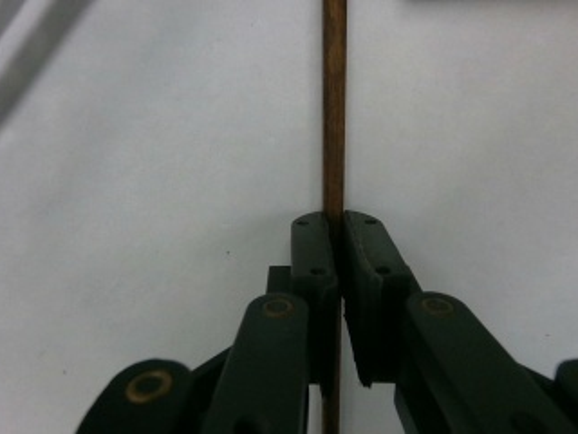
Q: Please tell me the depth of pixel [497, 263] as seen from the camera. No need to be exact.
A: 0.11 metres.
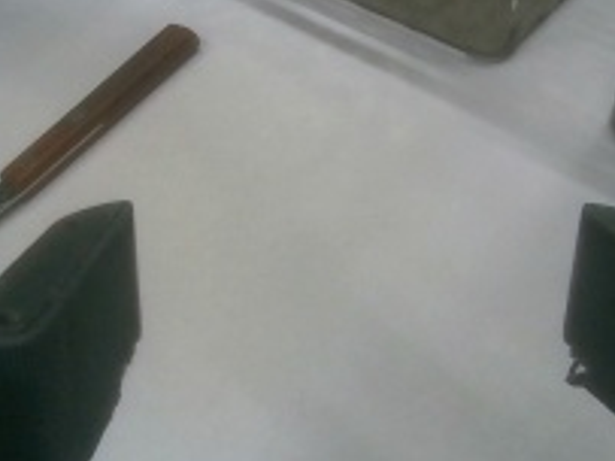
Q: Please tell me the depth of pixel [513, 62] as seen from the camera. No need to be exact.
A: 0.25 metres.
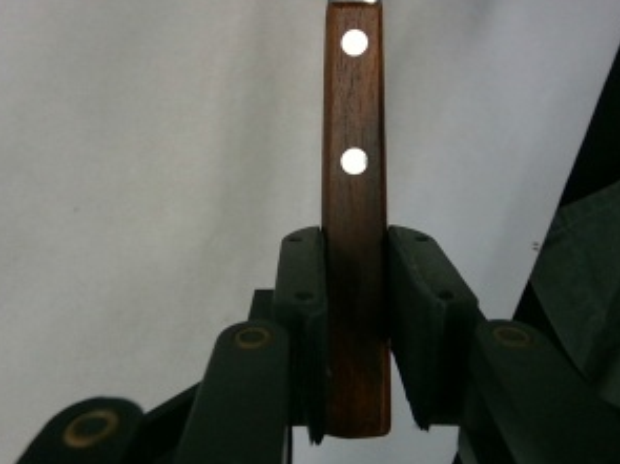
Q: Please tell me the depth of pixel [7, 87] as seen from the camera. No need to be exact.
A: 0.13 metres.
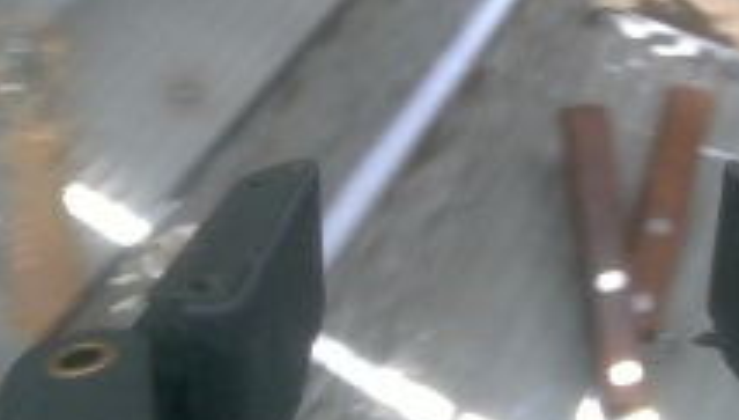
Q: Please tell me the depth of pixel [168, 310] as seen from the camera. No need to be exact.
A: 0.07 metres.
